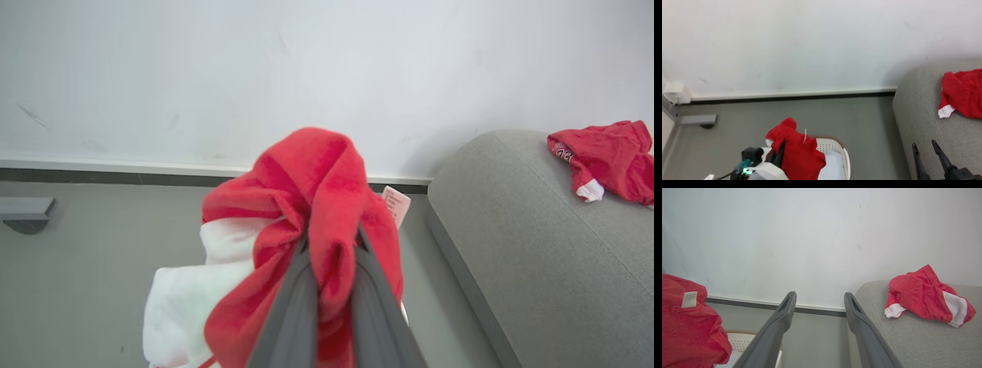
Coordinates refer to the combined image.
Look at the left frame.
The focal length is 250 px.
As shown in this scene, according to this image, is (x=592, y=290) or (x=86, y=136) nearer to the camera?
(x=592, y=290)

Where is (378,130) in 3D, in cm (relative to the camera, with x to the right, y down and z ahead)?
(13.3, -16.6, 64.3)

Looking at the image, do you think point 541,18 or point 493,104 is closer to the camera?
point 541,18

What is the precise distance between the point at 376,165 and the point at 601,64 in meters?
0.642

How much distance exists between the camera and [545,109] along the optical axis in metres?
0.690

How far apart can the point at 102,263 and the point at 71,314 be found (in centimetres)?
9.9

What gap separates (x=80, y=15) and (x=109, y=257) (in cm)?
42.7

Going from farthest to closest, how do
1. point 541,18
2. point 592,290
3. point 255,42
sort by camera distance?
1. point 541,18
2. point 255,42
3. point 592,290

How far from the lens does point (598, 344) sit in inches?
12.72

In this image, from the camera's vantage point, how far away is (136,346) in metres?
0.396

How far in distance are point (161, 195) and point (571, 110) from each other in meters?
1.165

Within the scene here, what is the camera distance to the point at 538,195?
1.407 ft

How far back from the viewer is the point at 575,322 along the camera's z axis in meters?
0.350

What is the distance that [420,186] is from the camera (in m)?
0.835

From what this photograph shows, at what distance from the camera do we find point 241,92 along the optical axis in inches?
20.03

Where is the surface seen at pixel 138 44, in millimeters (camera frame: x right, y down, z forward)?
(-323, -258, 413)

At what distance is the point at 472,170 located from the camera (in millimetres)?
543
